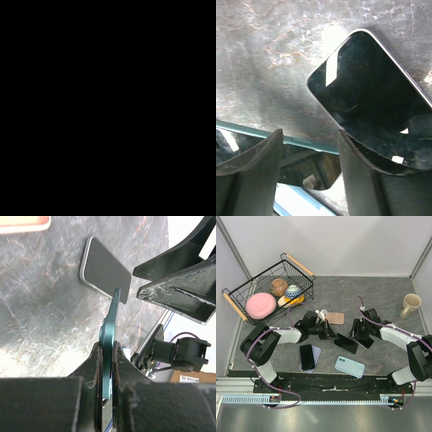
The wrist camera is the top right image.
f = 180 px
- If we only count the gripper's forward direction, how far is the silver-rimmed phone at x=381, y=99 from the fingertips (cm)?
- Roughly 1.2 centimeters
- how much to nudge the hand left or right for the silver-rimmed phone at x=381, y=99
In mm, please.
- 55 millimeters right
